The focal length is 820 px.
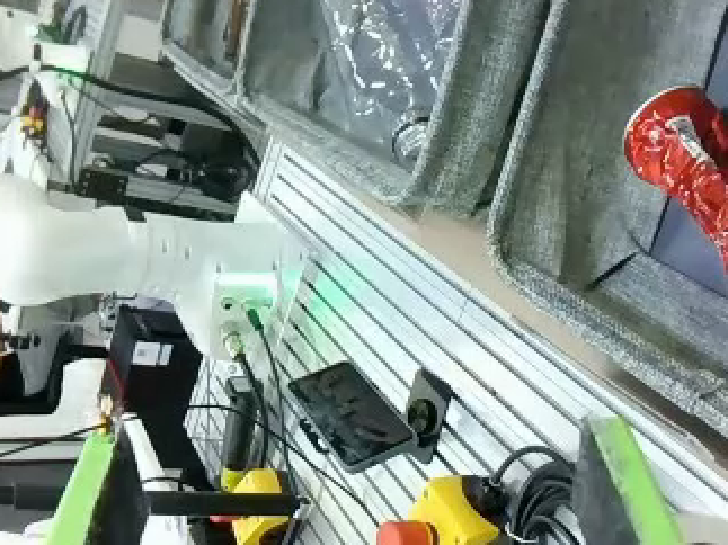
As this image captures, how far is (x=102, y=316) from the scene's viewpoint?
278.3cm

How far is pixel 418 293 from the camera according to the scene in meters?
0.832

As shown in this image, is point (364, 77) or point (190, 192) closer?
point (364, 77)

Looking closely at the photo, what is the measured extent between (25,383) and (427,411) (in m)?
2.502

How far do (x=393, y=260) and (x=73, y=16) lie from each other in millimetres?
1980

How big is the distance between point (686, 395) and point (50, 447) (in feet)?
12.249

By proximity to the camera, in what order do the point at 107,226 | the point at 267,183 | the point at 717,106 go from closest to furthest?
the point at 717,106 → the point at 107,226 → the point at 267,183

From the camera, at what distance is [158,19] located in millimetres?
2282

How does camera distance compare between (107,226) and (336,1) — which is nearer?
(336,1)

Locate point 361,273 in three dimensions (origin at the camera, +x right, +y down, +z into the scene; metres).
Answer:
(-0.002, 0.001, 0.922)

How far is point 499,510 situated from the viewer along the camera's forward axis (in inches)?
26.97

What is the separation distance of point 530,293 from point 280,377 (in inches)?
26.75

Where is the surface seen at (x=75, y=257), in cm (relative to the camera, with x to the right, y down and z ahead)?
(-34.1, -1.6, 92.8)

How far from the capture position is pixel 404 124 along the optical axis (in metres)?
0.550

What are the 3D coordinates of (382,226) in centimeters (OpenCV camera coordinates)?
(2.0, -5.0, 89.7)

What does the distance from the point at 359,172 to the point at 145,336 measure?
196.6 cm

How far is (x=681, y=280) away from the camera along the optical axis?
40.0 cm

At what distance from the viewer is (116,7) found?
6.997 ft

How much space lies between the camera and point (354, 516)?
2.759 feet

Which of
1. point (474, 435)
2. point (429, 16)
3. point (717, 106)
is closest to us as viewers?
point (717, 106)

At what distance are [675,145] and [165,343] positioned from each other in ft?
7.034

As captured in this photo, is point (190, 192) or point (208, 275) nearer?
point (208, 275)

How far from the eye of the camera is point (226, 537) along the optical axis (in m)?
1.021
